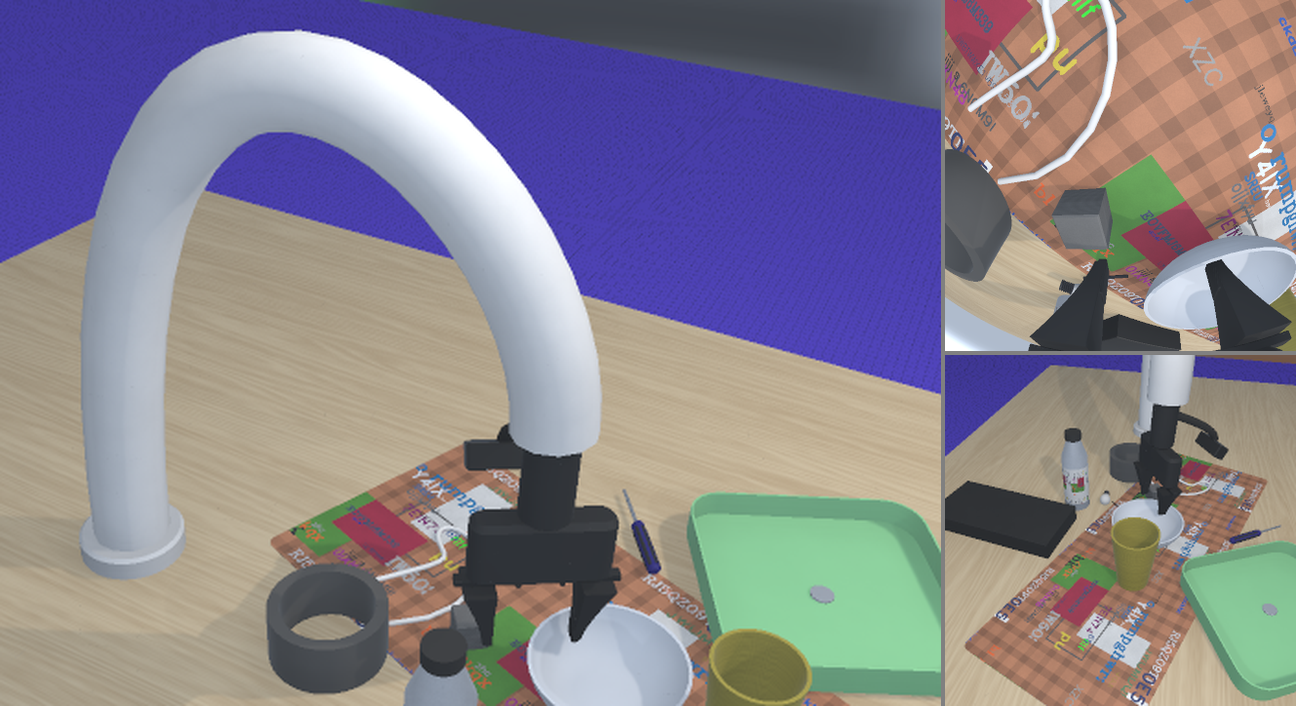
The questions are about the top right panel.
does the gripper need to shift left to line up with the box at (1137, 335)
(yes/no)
Yes.
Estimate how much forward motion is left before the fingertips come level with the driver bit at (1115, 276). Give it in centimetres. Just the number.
2.6
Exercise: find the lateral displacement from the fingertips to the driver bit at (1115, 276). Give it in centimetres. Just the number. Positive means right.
-3.4
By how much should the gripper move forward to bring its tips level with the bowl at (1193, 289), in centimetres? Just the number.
2.3
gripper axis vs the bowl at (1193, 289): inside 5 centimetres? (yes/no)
No.
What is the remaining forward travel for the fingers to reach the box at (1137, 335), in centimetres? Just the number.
0.8
